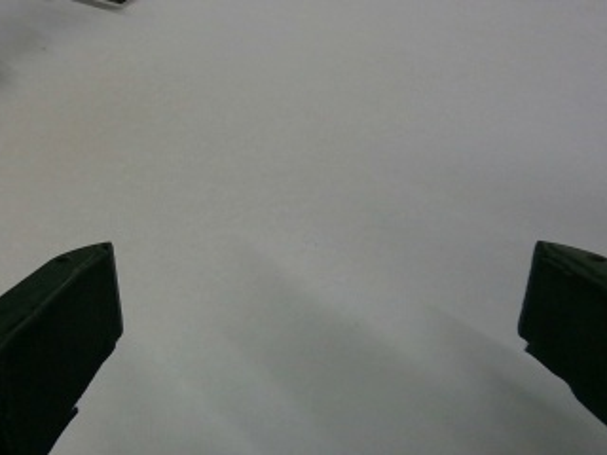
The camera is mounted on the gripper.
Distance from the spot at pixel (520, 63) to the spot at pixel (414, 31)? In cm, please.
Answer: Looks like 6.6 cm.
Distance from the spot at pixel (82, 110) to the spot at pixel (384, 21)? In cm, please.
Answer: Looks like 20.4 cm.
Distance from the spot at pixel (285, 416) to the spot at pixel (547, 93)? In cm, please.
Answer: Looks like 19.7 cm.
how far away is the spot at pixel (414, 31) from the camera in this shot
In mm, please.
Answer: Roughly 258 mm.
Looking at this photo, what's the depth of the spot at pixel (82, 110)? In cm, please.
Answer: About 25.8 cm from the camera.
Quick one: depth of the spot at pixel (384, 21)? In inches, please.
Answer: 10.6 in, roughly.
